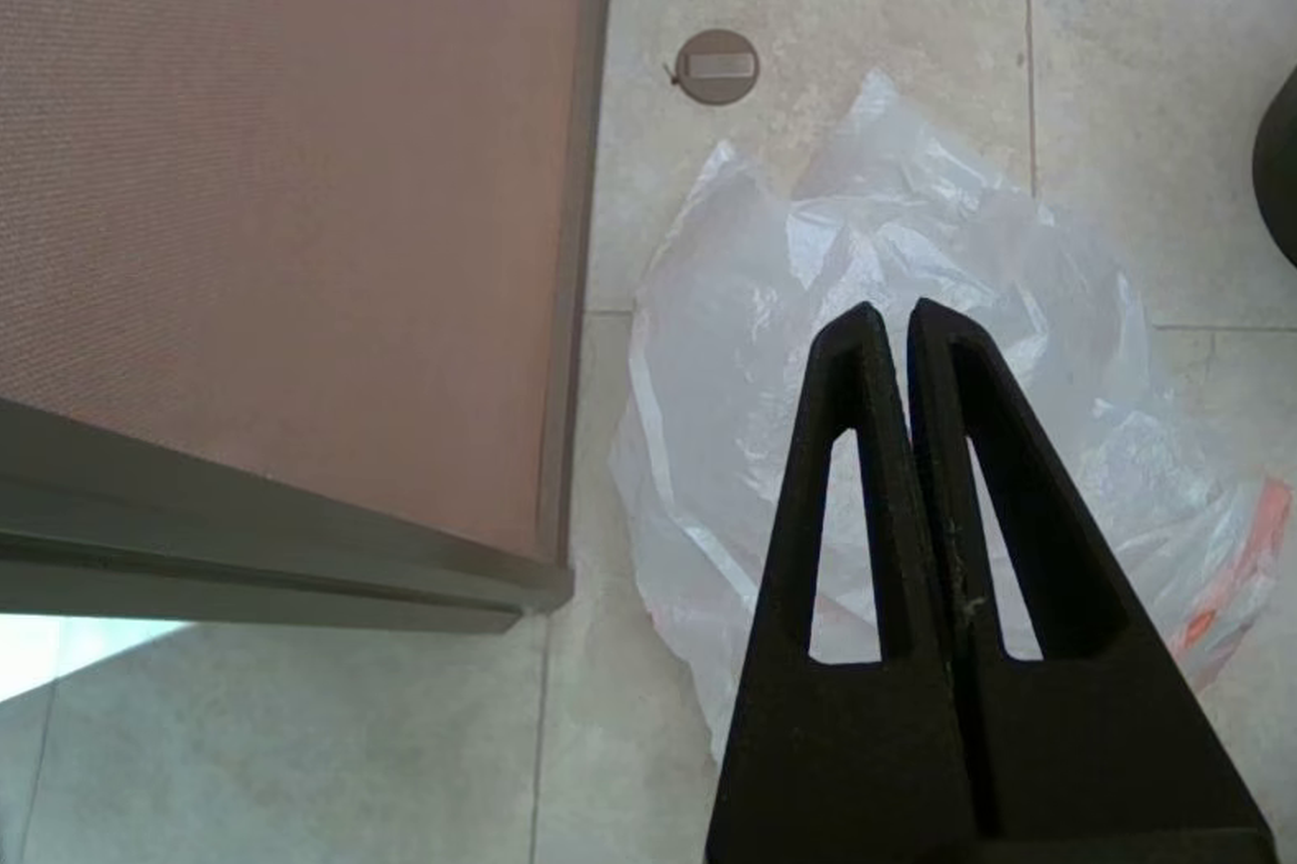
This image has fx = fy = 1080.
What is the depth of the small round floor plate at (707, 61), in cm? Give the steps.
Real span ≈ 5.7 cm
Edge pixels: (682, 49), (753, 85)
Apparent span = √((753 − 682)² + (85 − 49)²) = 80 px
Distance = focal length × real span / apparent span = 1080 × 5.7 / 80 = 77.0 cm
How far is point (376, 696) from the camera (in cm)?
63.2
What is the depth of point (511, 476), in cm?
55.3
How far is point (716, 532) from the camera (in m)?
0.526
